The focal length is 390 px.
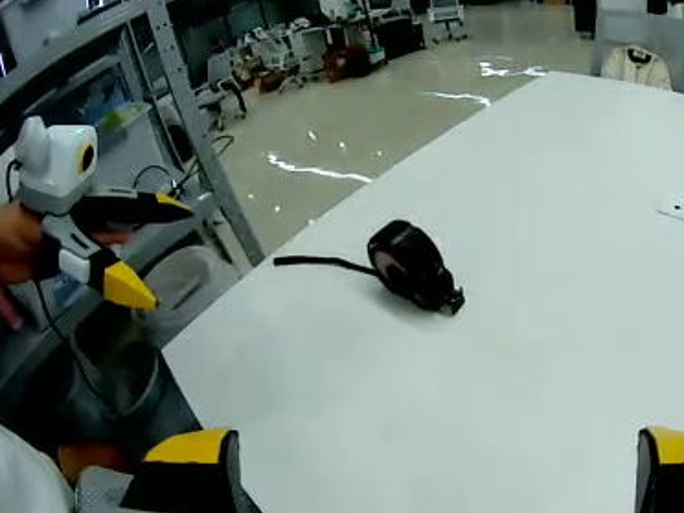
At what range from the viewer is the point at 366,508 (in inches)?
10.71

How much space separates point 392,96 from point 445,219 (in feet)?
11.123

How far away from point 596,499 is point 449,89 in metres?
3.708

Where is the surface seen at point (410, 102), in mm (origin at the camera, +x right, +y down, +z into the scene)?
(575, -1405, 3312)

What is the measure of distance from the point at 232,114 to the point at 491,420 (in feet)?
16.185

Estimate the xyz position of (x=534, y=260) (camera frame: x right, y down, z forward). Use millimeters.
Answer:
(221, 5, 412)

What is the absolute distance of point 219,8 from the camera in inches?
204.49

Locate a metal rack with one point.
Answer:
(146, 19)

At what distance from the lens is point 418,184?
24.31 inches

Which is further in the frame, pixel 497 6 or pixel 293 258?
pixel 497 6

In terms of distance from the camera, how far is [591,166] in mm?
515

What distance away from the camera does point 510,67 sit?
3542 mm

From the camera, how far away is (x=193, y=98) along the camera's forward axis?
827mm

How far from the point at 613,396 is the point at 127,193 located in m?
0.491

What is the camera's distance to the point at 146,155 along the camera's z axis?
3.307ft

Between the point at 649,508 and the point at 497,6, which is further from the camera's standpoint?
the point at 497,6

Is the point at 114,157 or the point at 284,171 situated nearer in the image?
the point at 114,157

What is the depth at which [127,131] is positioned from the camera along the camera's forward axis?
0.939 meters
